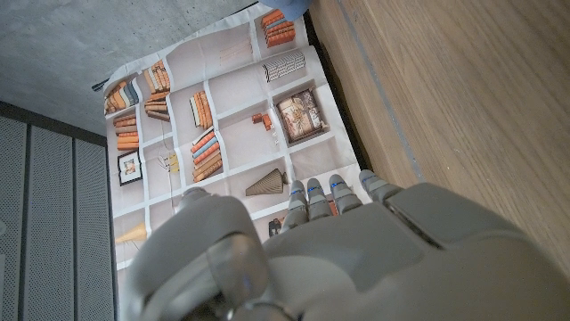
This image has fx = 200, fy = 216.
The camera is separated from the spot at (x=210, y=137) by 26.4 in.
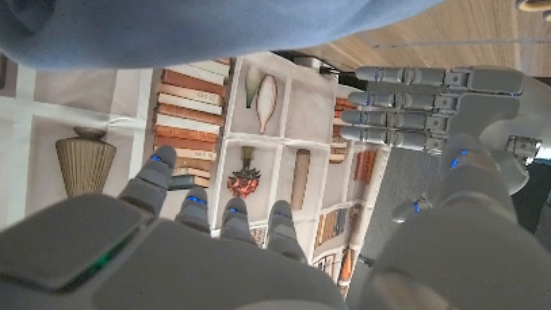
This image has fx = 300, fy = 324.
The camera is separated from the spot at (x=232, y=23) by 5.0 in.
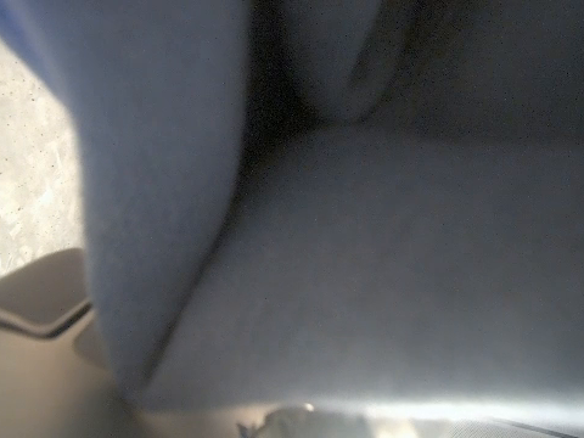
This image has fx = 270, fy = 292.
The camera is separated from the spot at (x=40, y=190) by 23.9 in.
